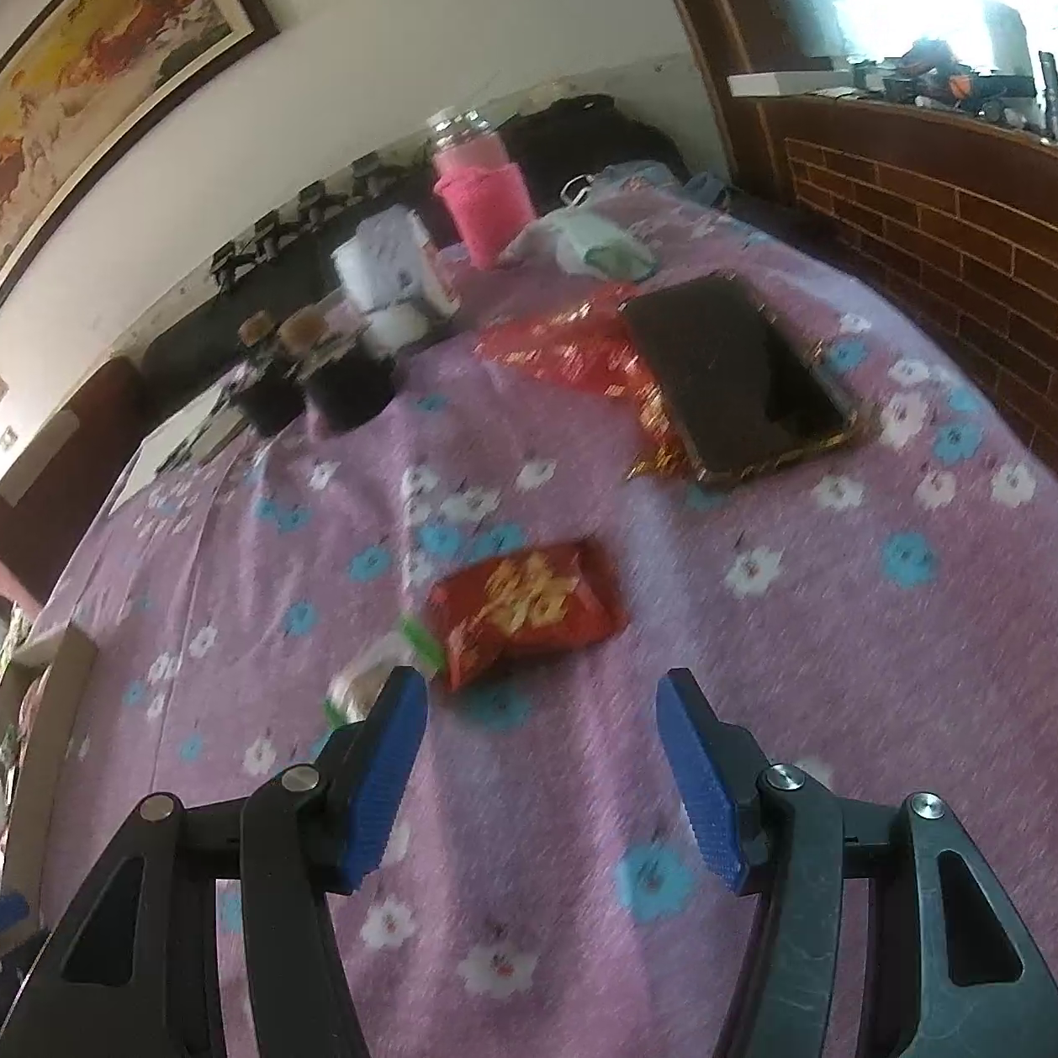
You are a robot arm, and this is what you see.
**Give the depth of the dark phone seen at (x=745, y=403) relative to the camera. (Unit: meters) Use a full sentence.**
Relative to the camera, the dark phone seen at (x=745, y=403) sits at a depth of 0.210 meters.

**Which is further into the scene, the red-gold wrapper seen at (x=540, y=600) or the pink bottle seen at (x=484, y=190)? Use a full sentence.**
Between the red-gold wrapper seen at (x=540, y=600) and the pink bottle seen at (x=484, y=190), the more distant from the lens is the pink bottle.

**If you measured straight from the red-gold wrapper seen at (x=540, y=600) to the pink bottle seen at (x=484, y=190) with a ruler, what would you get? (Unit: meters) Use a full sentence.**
The estimated distance from the pink bottle seen at (x=484, y=190) to the red-gold wrapper seen at (x=540, y=600) is 0.424 meters.

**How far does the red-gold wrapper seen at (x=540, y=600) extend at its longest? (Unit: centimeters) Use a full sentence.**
The longest measurement of the red-gold wrapper seen at (x=540, y=600) is around 6.7 centimeters.

